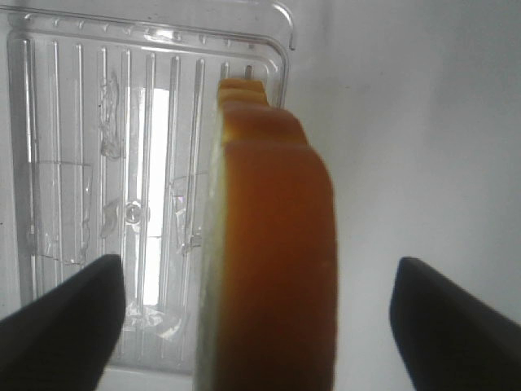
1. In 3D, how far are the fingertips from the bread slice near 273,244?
0.060 metres.
